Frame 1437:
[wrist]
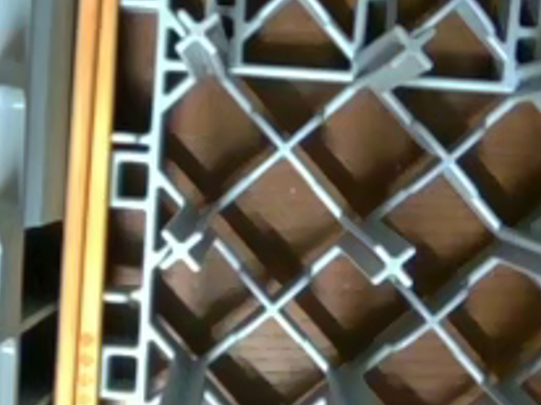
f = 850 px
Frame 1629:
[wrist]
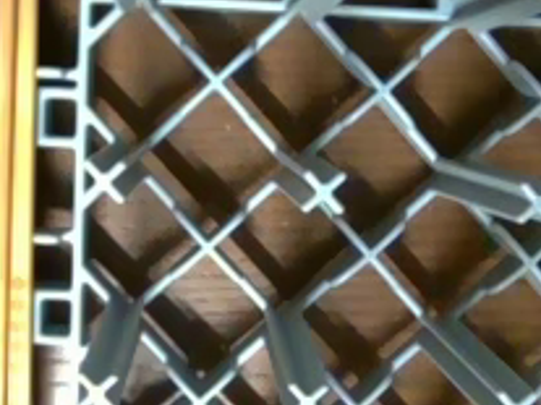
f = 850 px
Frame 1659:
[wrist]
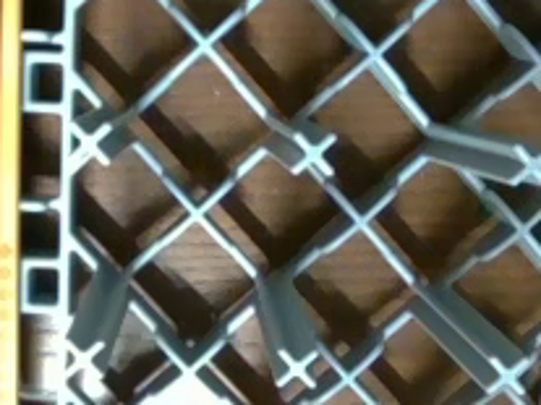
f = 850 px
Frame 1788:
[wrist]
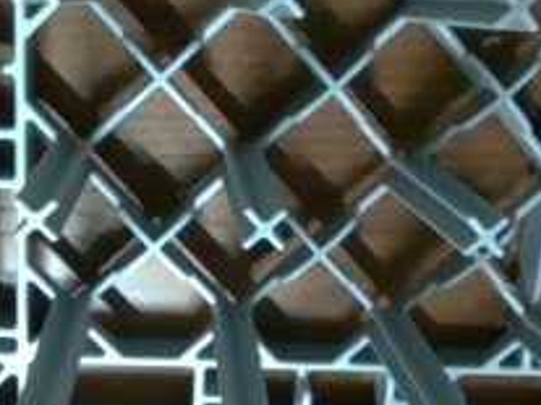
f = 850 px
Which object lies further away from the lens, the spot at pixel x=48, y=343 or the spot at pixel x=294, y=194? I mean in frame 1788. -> I think the spot at pixel x=294, y=194.
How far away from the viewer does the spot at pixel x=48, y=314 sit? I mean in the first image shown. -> The camera is 0.278 m from the spot at pixel x=48, y=314.
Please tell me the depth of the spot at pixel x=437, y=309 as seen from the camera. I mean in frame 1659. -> 0.264 m from the camera.
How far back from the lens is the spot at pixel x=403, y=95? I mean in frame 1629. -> About 0.294 m.
